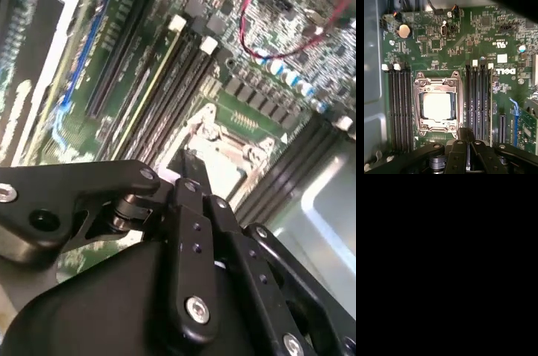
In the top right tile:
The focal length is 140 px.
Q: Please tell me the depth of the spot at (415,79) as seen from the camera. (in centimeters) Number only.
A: 22.6
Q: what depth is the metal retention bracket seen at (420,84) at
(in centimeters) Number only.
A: 22.0
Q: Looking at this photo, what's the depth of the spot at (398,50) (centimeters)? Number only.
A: 22.7
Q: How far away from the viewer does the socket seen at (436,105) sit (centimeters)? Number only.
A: 21.9
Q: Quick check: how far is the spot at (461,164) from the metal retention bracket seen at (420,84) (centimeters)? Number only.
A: 15.5
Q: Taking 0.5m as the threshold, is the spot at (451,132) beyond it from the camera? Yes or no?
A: no
